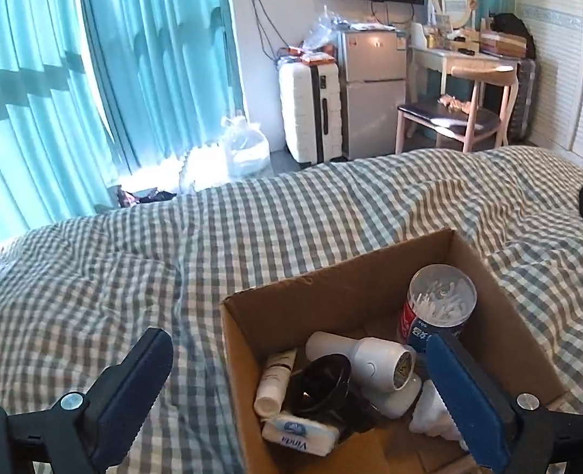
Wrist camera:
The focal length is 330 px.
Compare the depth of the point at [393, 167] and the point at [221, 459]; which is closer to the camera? The point at [221, 459].
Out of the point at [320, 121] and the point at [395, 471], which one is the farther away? The point at [320, 121].
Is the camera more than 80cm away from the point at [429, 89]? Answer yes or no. Yes.
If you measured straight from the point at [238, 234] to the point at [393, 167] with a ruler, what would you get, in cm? 27cm.
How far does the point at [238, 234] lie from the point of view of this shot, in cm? 45cm.
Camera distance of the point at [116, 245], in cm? 48cm.
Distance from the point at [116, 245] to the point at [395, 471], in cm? 48cm.
